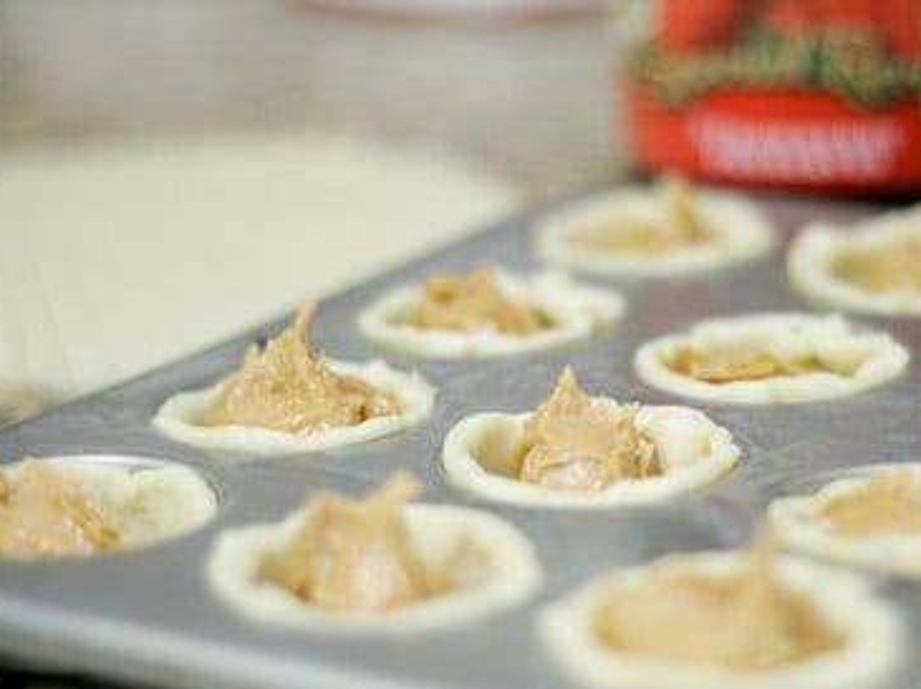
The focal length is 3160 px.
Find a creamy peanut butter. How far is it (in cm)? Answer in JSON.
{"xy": [717, 617], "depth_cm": 46.0}
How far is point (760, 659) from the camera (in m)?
0.46
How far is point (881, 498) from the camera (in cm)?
52.0
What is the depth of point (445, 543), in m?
0.52
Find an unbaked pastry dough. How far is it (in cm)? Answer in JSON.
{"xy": [733, 685], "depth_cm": 44.3}
